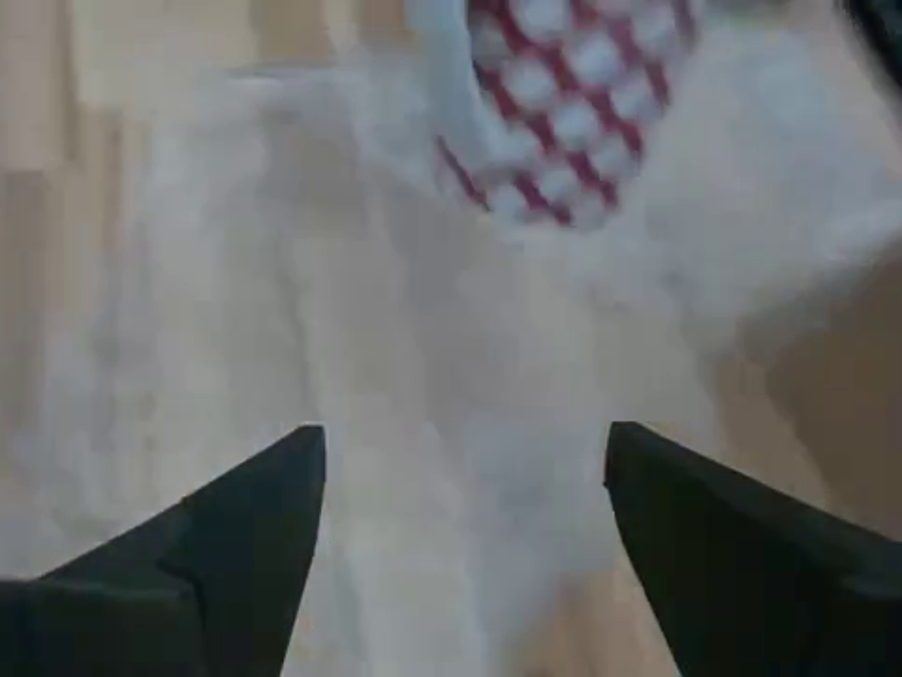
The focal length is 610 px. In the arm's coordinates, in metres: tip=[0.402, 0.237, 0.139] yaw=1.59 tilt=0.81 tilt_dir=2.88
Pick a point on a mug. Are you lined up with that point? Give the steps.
Mug: pixel (572, 85)
Where the gripper would land if lowered vertically: (328, 532)
Offset right in the picture ≈ 0.044 m
Offset up in the picture ≈ 0.113 m
Picture right, in the arm's axes = (cos(yaw), sin(yaw)) = (cos(1.59), sin(1.59)) = (-0.019, 1.000)
Picture up, in the arm's axes = (-sin(yaw), cos(yaw)) = (-1.000, -0.019)
Move = offset right × picture right + offset up × picture up = 0.044 × (-0.019, 1.000) + 0.113 × (-1.000, -0.019) = (-0.114, 0.042) m
Goal = tip + move = (0.402, 0.237) + (-0.114, 0.042) = (0.288, 0.279) m
Distance to move = √((-0.114)² + 0.042²) = 0.121 m
Lined up (within 0.02 m)? 0.121 ≥ 0.02, so no
